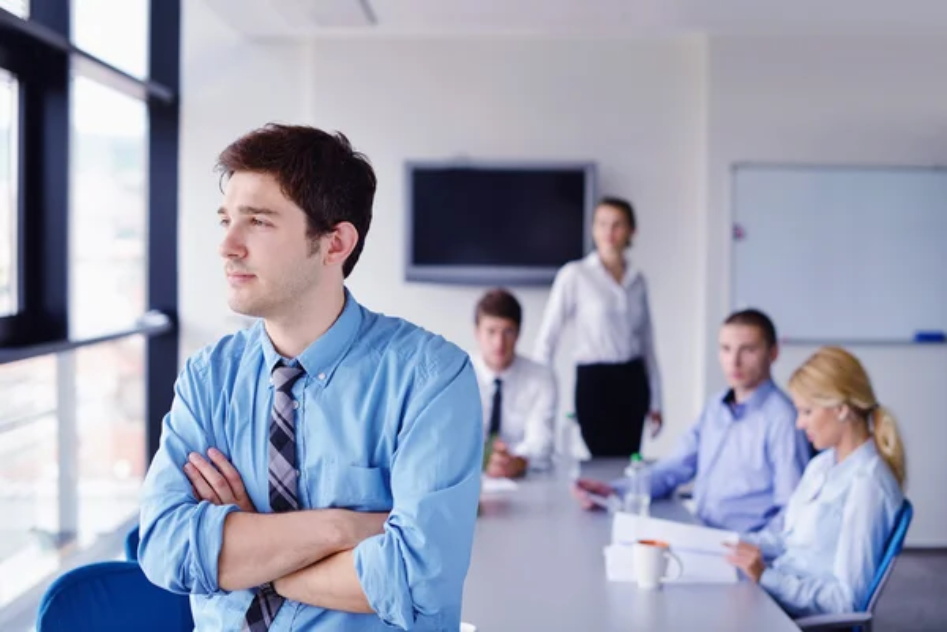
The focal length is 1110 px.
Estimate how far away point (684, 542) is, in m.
2.613
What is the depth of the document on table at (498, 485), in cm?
361.7
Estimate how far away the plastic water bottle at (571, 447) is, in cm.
422.9
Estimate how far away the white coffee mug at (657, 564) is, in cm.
247.3
